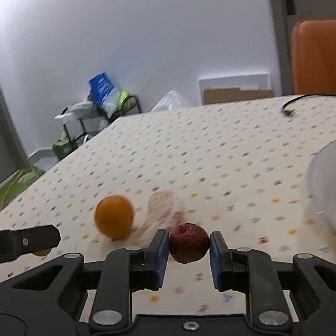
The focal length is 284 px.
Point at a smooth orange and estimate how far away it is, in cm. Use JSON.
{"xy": [114, 215], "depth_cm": 25.7}
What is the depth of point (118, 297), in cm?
6.6
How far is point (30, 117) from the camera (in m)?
2.482
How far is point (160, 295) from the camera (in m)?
0.203
